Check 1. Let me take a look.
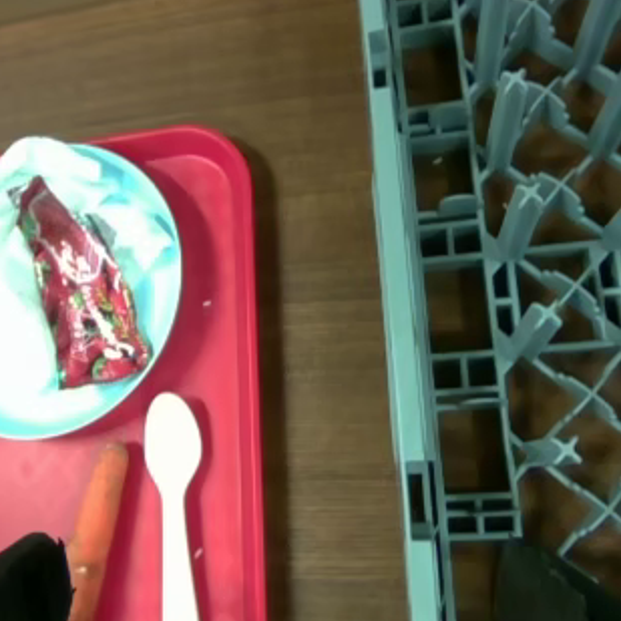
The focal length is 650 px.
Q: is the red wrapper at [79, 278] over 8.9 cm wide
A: No
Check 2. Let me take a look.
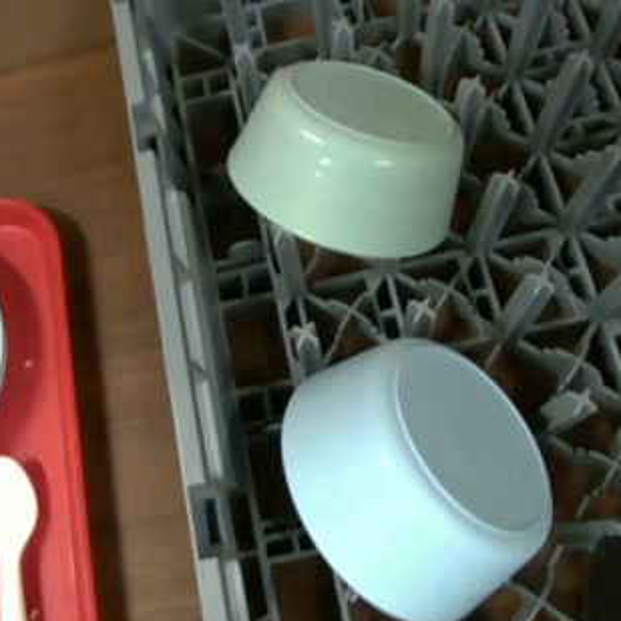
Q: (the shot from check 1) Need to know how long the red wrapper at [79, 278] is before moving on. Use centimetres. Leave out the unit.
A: 11.4
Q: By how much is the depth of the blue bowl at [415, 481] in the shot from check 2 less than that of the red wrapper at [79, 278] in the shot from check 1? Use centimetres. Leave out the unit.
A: 16.2
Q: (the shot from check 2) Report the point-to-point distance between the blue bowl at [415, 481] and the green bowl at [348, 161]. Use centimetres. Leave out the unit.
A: 13.7
